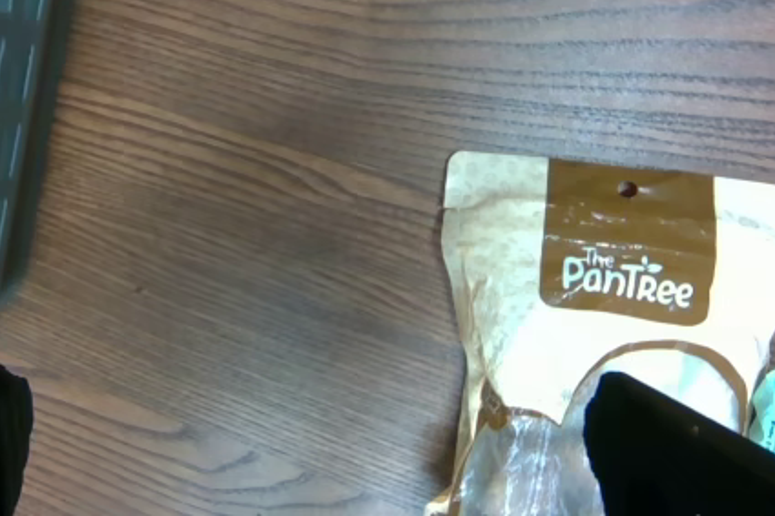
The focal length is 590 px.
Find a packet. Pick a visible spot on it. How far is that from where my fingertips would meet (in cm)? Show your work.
Where the fingertips would meet: pixel (296, 399), depth ≈ 9.5 cm
Packet: pixel (633, 270), depth ≈ 24.6 cm
Forward = object depth - fingertip depth = 24.6 - 9.5 = 15.1 cm
Right of the fingertips ≈ 14.0 cm
Down from the fingertips ≈ 0.0 cm
Straight-line distance = √(forward² + right² + down²) = √(15.1² + 14.0² + 0.0²) = 20.6 cm
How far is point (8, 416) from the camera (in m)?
0.10
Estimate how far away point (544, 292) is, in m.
0.25
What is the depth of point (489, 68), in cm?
27.3
